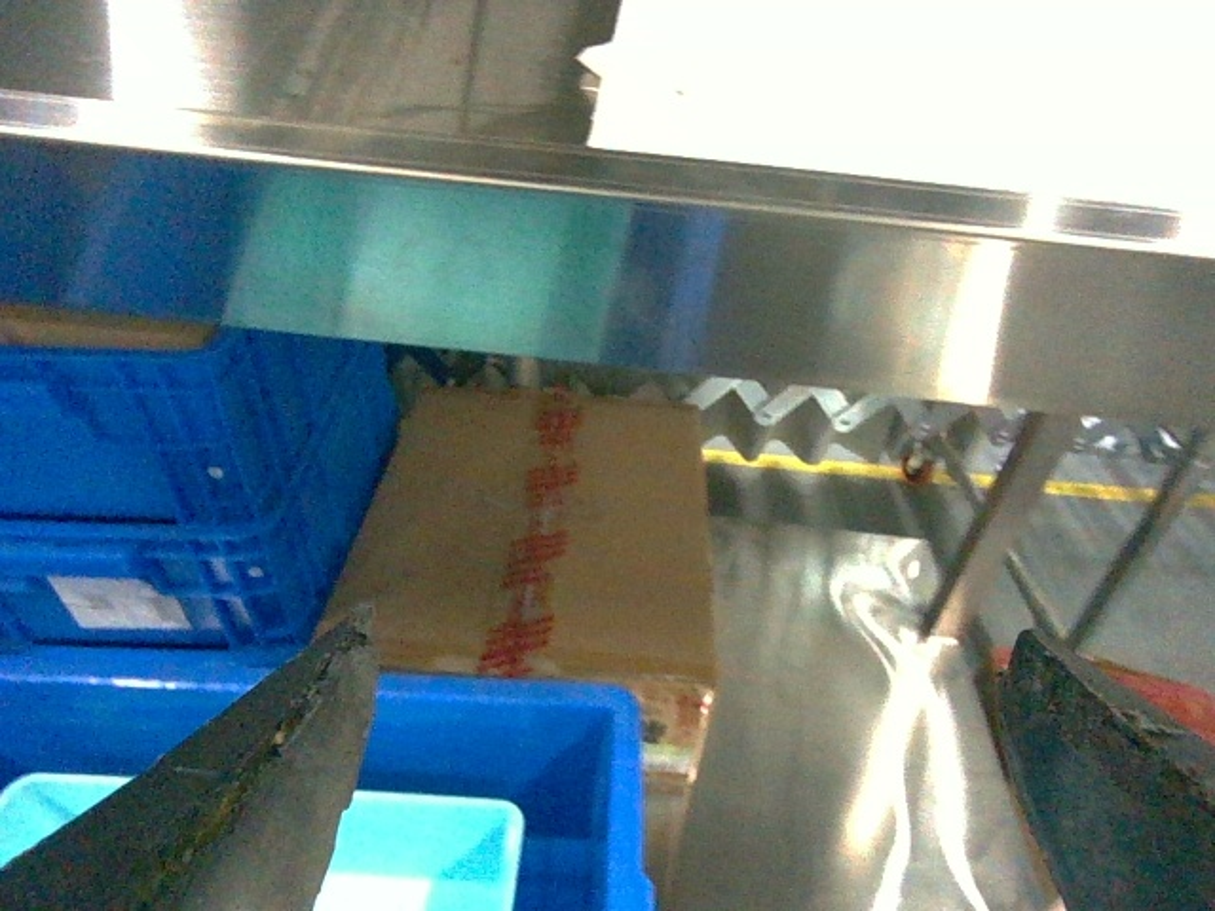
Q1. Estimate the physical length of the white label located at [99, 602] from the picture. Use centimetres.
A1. roughly 9.7 centimetres

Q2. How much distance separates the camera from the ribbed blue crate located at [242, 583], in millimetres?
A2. roughly 632 millimetres

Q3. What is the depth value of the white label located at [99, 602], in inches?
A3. roughly 25.7 inches

